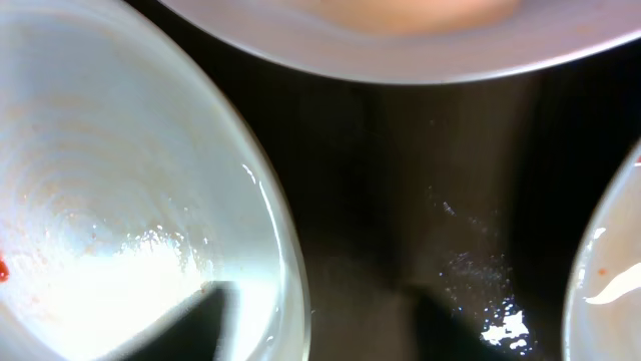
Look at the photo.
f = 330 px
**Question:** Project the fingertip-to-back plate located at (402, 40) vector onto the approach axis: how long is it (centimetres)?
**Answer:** 1.8 cm

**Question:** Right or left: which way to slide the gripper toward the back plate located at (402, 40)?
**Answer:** right

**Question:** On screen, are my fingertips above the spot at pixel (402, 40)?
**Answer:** no

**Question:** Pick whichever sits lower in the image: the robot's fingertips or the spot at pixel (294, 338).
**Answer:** the spot at pixel (294, 338)

